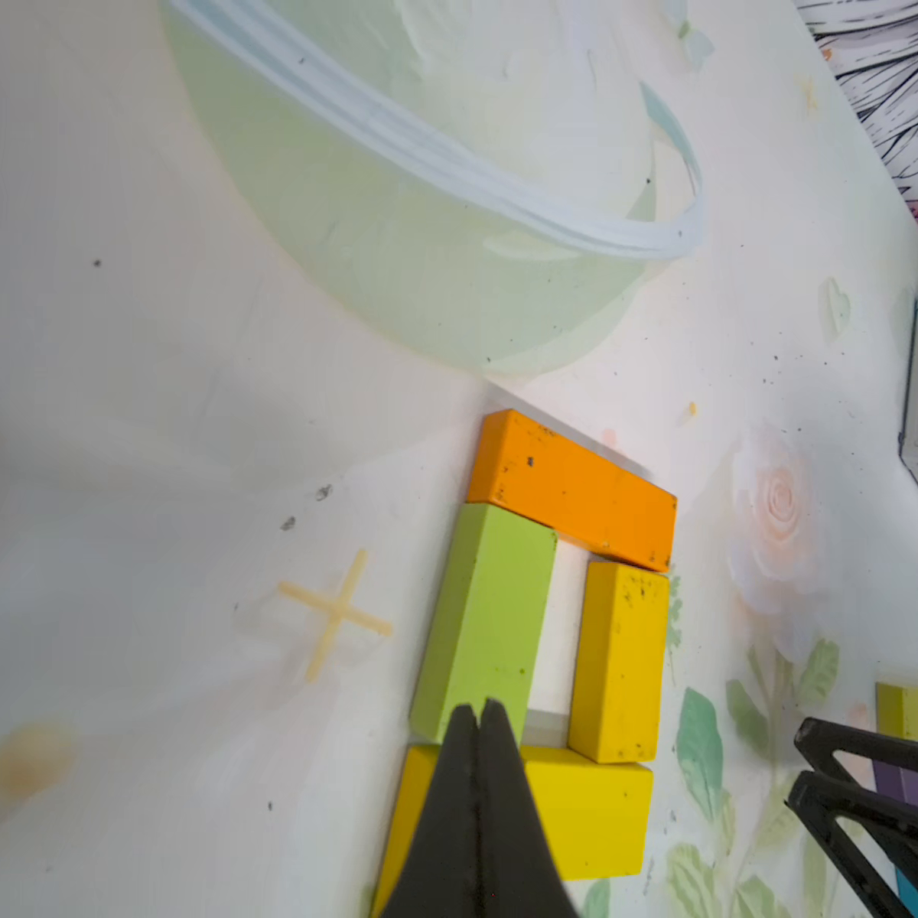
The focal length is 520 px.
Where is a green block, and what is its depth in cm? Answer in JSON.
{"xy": [489, 621], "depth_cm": 14.4}
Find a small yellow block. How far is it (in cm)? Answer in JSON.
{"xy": [914, 713], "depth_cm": 32.3}
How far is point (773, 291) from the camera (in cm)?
29.6
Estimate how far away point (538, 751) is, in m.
0.16
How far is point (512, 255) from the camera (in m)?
0.18
